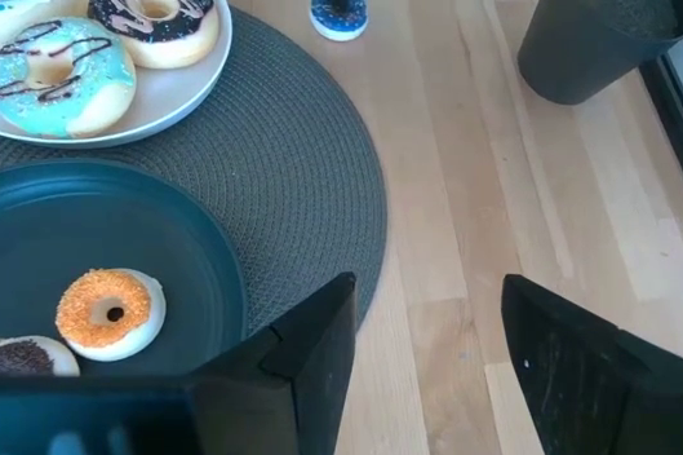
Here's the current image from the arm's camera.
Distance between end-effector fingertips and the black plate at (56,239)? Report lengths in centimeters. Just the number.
24.6

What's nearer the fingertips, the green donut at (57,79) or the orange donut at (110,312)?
orange donut

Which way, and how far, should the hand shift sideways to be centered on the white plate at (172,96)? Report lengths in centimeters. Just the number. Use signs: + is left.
16.5

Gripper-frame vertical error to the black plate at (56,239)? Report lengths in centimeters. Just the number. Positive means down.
3.4

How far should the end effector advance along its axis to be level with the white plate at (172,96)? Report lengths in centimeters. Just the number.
21.1

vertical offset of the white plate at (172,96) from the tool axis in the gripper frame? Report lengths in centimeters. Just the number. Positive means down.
-4.2

